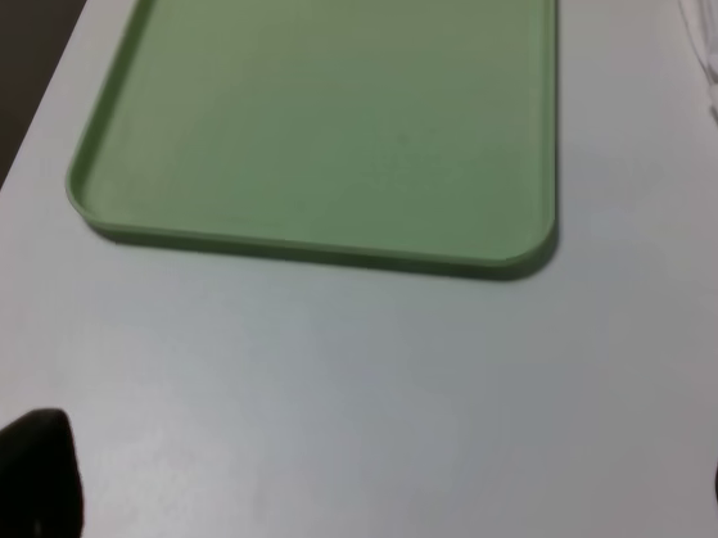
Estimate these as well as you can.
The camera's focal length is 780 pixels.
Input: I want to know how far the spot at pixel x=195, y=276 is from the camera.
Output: 40.7 cm
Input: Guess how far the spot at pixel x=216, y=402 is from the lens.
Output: 37.3 cm
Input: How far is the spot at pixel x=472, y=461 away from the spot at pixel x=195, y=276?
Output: 16.7 cm
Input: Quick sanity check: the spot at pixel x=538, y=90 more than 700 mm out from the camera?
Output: No
